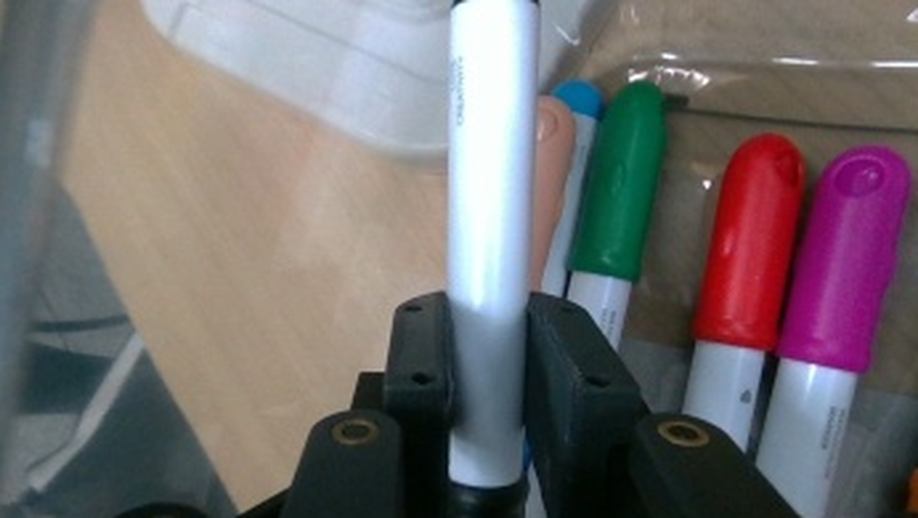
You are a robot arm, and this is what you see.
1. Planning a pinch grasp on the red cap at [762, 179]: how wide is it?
Maybe 16 millimetres.
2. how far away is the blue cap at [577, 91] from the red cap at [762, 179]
roughly 49 millimetres
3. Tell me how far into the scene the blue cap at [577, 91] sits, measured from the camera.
About 145 millimetres from the camera.
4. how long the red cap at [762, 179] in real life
Probably 47 millimetres.
